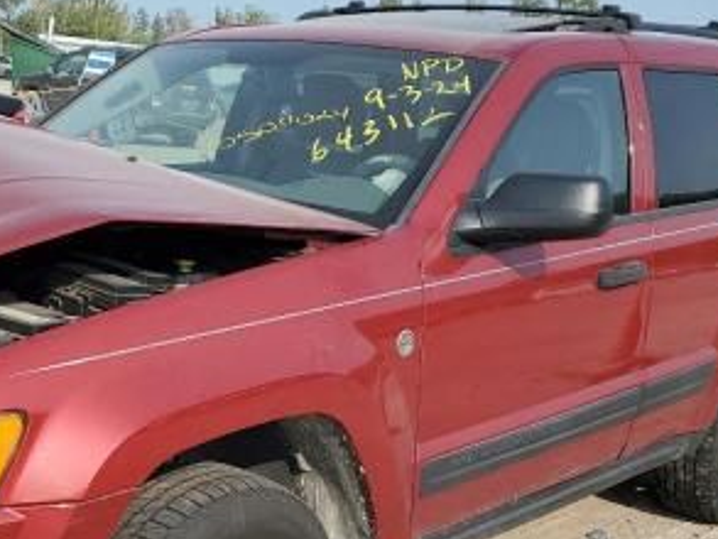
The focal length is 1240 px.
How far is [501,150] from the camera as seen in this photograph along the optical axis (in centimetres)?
341

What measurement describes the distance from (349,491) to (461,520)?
0.51 metres

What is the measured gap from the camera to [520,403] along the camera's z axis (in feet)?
11.5

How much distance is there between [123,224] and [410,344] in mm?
812

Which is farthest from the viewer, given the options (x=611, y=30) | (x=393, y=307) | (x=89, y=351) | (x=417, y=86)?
(x=611, y=30)

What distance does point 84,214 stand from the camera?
8.23 feet

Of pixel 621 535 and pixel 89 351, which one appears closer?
pixel 89 351

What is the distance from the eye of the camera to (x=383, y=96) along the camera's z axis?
11.6ft

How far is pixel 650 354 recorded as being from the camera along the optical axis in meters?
4.05

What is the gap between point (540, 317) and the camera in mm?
3468

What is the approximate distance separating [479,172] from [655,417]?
1.31 meters

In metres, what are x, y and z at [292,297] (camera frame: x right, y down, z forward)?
(-0.15, 0.06, 2.77)

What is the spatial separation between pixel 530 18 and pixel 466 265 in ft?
4.73

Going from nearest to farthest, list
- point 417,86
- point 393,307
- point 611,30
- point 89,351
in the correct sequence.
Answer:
point 89,351 < point 393,307 < point 417,86 < point 611,30

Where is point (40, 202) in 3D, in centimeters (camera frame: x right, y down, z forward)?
(-67, -14, 259)

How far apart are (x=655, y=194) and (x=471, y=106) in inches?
35.7

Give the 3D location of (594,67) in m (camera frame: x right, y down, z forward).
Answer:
(0.71, -0.61, 3.86)

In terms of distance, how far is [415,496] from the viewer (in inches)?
124

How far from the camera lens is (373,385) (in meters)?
2.93

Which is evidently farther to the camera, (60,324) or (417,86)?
(417,86)

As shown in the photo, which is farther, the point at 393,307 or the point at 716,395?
the point at 716,395

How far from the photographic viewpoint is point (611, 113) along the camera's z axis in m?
3.93

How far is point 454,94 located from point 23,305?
53.6 inches
